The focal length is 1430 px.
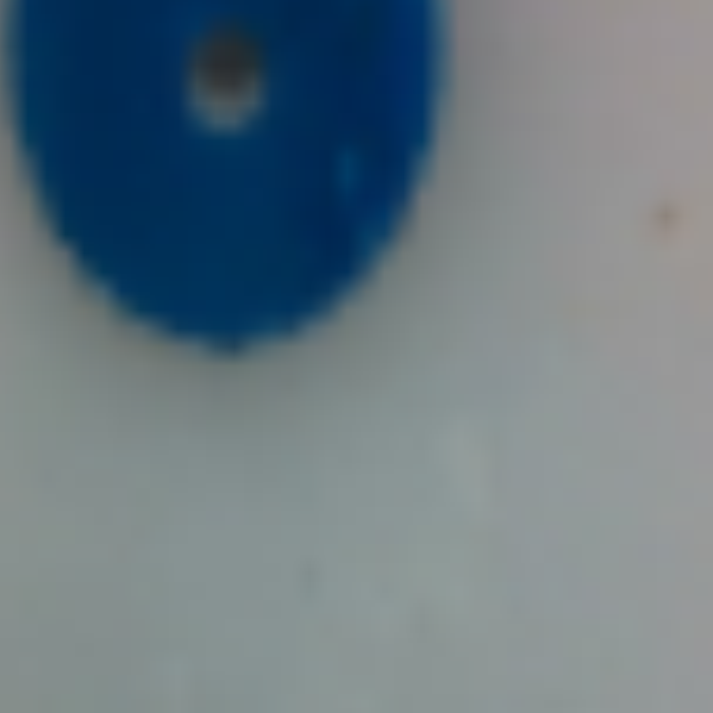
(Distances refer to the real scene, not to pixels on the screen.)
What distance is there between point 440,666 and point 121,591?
8.0 cm

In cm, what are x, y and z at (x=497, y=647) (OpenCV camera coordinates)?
(3.5, 7.0, 34.1)

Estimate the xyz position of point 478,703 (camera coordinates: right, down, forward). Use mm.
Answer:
(31, 86, 346)

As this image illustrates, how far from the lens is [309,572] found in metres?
0.334

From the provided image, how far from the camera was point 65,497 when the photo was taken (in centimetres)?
33.0

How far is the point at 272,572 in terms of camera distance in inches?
13.15

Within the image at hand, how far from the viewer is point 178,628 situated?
337 mm

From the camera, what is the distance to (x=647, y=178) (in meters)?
0.316

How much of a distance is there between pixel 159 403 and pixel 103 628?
59 mm

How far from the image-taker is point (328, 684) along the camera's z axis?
0.342m

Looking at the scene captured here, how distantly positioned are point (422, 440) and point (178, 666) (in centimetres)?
8.2

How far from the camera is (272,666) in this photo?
0.340 meters

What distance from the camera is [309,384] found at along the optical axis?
12.66 inches
